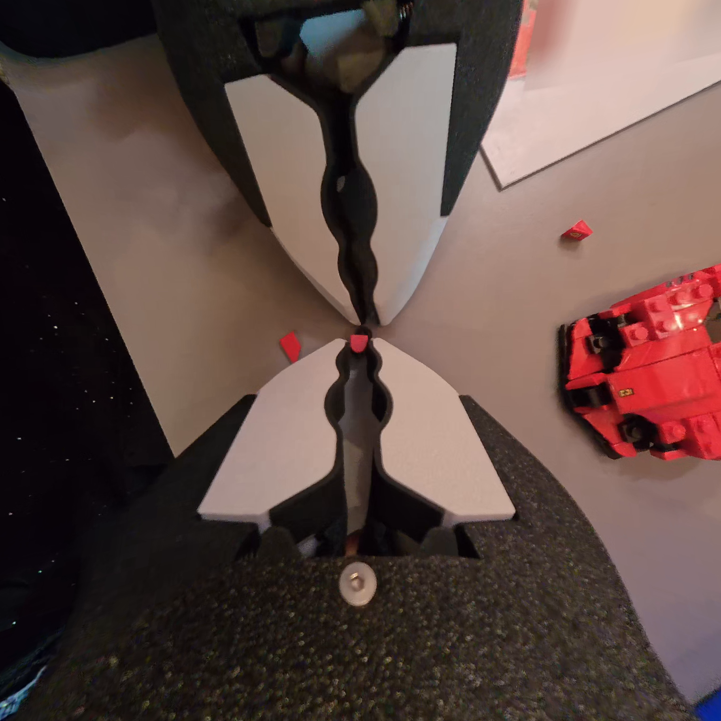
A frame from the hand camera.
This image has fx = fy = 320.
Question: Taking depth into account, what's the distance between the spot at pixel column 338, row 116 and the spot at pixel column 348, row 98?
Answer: Around 14 mm, point to point.

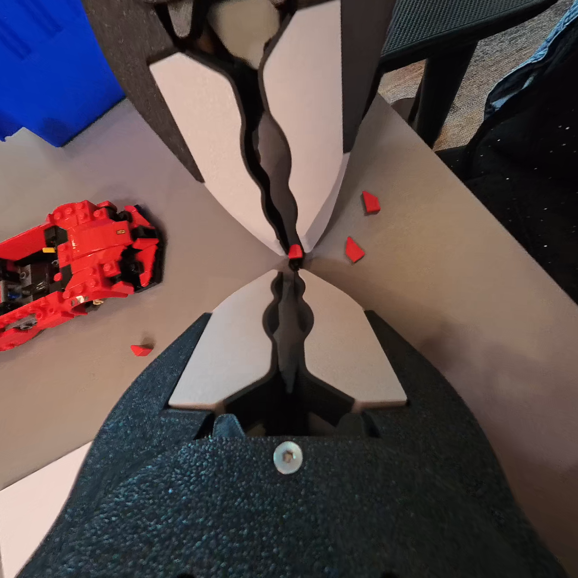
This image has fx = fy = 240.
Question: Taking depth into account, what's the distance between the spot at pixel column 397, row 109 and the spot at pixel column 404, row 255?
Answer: Around 1172 mm, point to point.

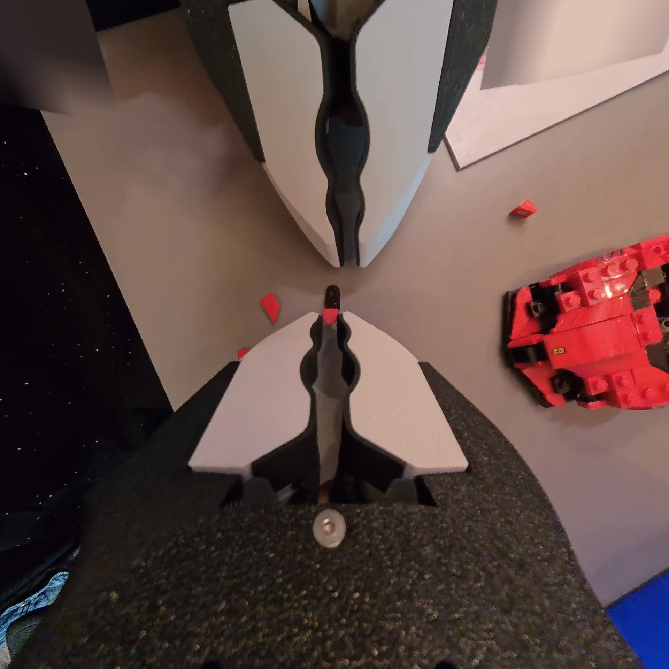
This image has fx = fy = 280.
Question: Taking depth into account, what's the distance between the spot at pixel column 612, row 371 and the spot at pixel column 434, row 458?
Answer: Around 118 mm, point to point.

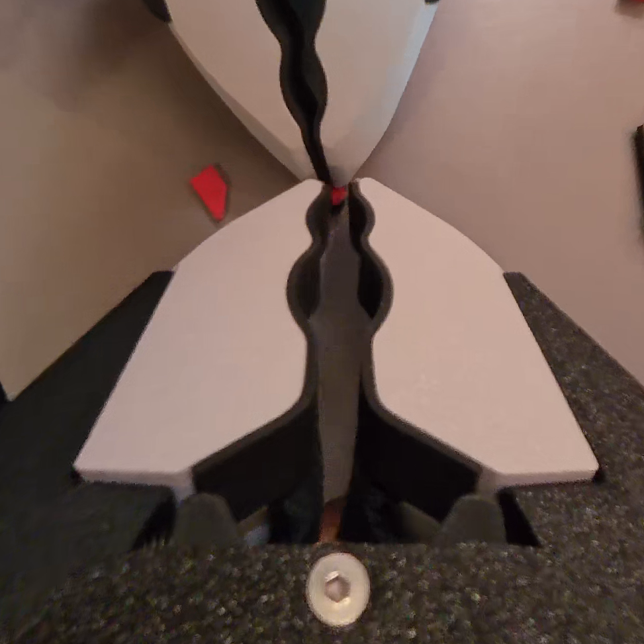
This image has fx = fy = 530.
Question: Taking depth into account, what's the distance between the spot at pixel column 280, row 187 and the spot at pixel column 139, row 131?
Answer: Around 47 mm, point to point.

